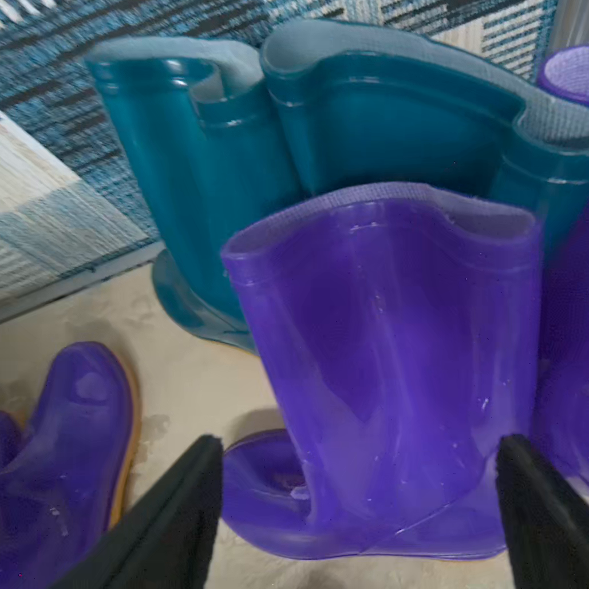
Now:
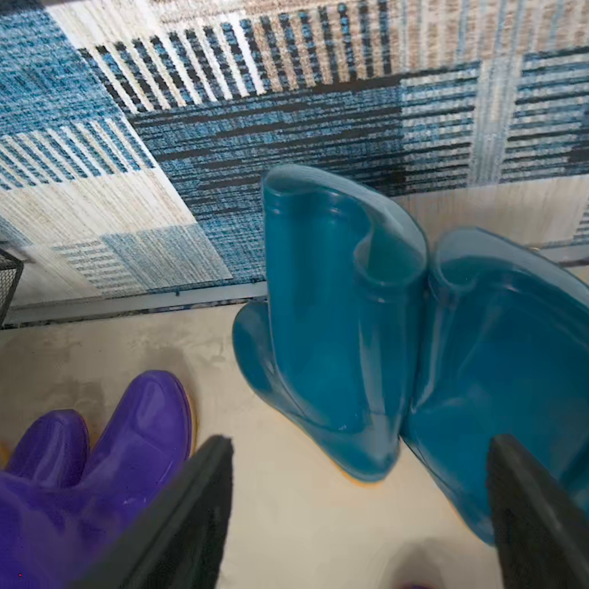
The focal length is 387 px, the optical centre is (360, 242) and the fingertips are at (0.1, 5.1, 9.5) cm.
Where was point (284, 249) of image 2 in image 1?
[137, 129]
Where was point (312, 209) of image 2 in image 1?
[155, 83]
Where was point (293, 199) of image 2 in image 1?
[125, 68]
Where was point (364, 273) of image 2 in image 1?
[202, 101]
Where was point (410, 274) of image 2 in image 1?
[248, 85]
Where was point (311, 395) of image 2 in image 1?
[229, 298]
